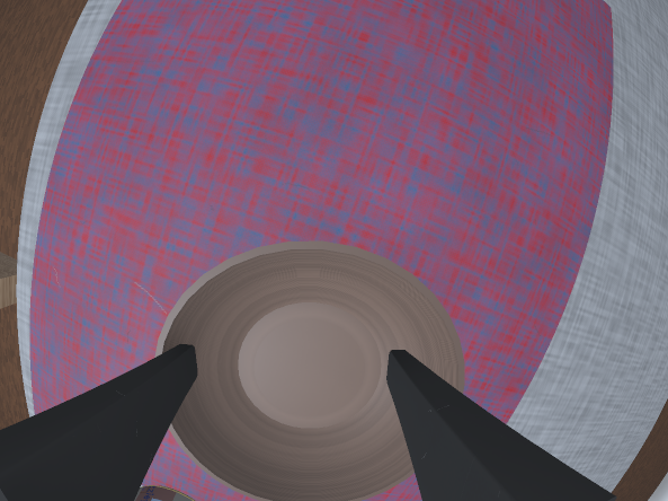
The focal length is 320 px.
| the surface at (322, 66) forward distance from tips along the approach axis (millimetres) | 29 |
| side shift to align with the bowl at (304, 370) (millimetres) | right by 5 |
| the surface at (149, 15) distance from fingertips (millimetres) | 209 |
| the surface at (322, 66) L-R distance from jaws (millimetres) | right by 14 |
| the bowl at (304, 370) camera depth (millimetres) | 160 |
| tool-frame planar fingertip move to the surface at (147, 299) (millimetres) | left by 80, then up by 20 |
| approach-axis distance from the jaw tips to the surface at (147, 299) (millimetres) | 29 |
